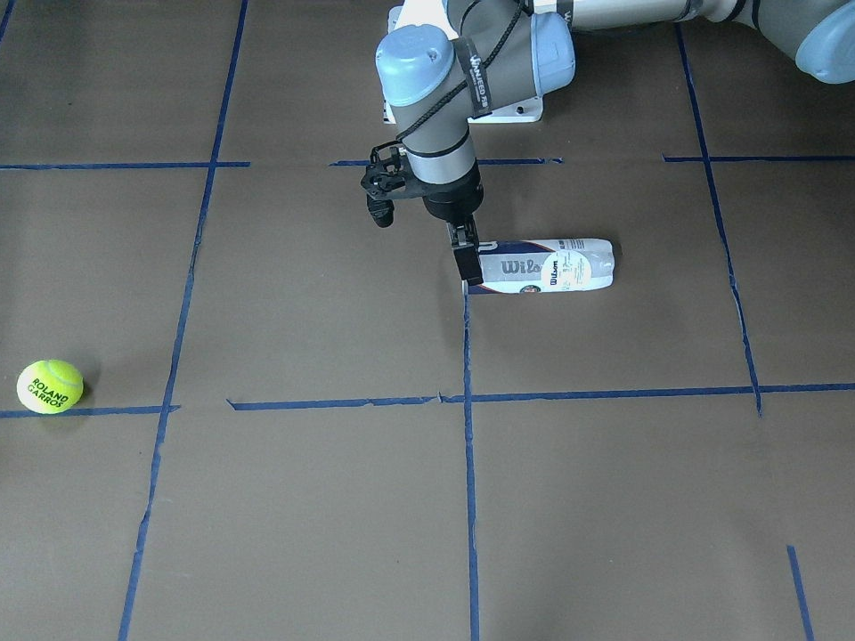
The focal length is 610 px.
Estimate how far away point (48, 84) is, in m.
1.02
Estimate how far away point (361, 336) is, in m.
0.86
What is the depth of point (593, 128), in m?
1.03
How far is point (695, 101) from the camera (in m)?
1.06
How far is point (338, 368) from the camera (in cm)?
84.2
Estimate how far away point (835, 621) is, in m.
0.74
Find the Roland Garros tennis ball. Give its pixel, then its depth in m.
(52, 386), 0.759 m
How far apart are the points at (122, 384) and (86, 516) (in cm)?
17.0
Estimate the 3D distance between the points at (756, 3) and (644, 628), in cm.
77.1
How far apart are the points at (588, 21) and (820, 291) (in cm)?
52.3
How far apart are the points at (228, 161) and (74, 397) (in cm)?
41.2
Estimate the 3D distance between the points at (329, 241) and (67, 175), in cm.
43.0
